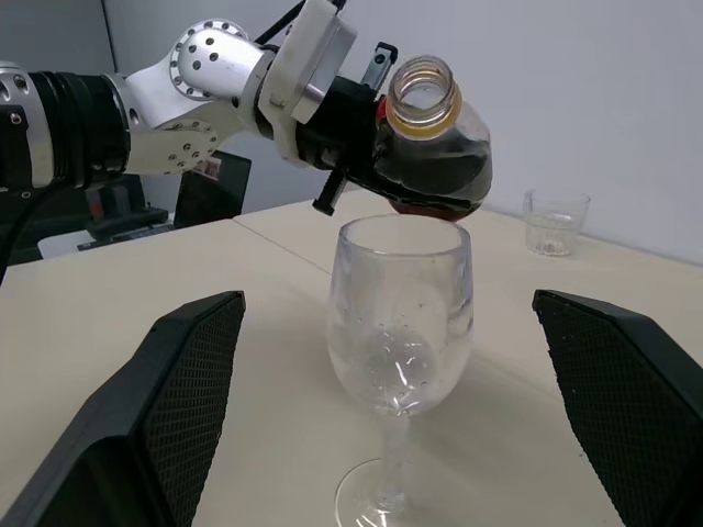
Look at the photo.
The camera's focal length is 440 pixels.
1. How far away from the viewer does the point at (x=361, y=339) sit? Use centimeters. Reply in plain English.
It's about 19.7 centimetres away.
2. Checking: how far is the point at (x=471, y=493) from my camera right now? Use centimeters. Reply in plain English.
Maybe 26.4 centimetres.
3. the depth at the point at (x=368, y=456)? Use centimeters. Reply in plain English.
29.0 centimetres or so.
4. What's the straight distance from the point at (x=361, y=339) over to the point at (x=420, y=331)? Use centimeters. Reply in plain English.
Straight line: 2.6 centimetres.
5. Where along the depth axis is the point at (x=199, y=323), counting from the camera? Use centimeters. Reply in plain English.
7.7 centimetres from the camera.
